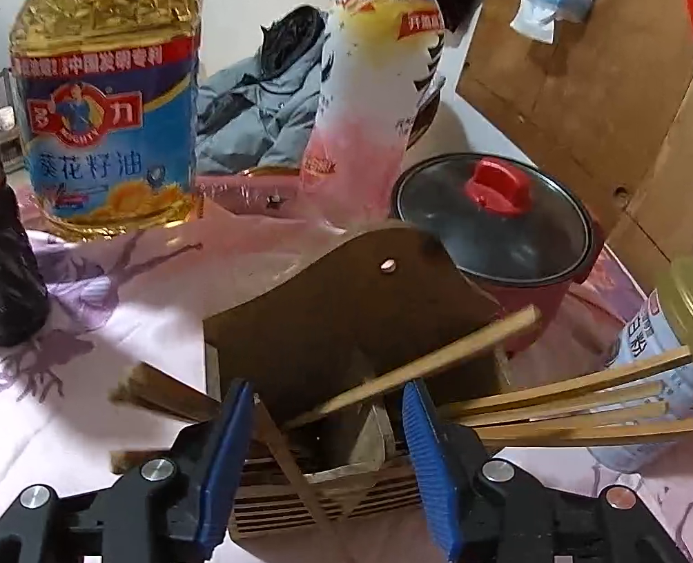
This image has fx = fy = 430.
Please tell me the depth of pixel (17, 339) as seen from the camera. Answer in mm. The camera sees pixel (17, 339) at a depth of 282 mm.
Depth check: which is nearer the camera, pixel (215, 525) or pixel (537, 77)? Of pixel (215, 525) and pixel (537, 77), the shallower in depth is pixel (215, 525).
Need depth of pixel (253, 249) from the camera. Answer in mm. In this image, the depth of pixel (253, 249) is roughly 404 mm.
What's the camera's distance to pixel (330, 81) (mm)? Pixel (330, 81) lies at roughly 346 mm from the camera.
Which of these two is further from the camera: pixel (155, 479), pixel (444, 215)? Seen from the camera, of pixel (155, 479) and pixel (444, 215) the further one is pixel (444, 215).
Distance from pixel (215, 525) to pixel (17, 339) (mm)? The vector from pixel (17, 339) to pixel (215, 525) has a length of 335 mm.
